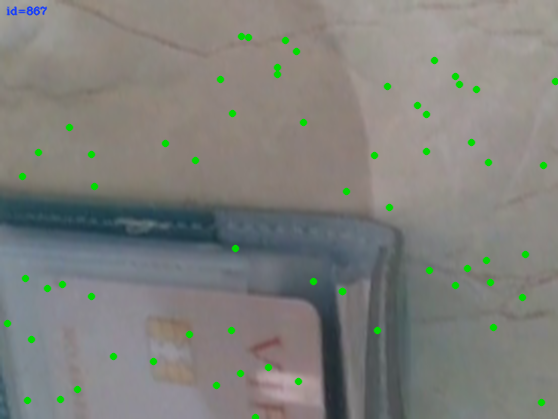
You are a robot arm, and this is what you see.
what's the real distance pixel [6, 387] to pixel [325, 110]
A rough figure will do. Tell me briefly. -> Somewhere around 8 centimeters.
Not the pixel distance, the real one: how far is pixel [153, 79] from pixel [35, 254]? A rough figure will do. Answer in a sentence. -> It comes to 4 centimeters.
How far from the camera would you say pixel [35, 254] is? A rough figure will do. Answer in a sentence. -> It's about 15 centimeters away.
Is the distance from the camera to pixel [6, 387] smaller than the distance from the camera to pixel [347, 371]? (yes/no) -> no
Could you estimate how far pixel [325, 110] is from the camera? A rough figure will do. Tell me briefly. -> Somewhere near 12 centimeters.
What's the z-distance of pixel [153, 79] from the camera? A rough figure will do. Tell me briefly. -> Somewhere near 14 centimeters.
